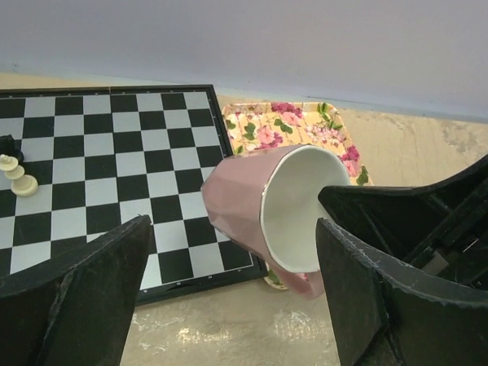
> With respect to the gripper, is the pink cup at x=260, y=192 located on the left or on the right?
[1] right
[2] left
[1] right
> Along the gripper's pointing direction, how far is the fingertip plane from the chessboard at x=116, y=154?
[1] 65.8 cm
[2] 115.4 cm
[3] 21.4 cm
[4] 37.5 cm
[3] 21.4 cm
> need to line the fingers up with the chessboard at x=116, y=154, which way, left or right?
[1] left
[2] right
[1] left
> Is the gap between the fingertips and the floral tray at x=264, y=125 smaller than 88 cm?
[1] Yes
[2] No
[1] Yes
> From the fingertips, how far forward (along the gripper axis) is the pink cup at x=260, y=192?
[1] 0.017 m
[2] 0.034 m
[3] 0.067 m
[2] 0.034 m
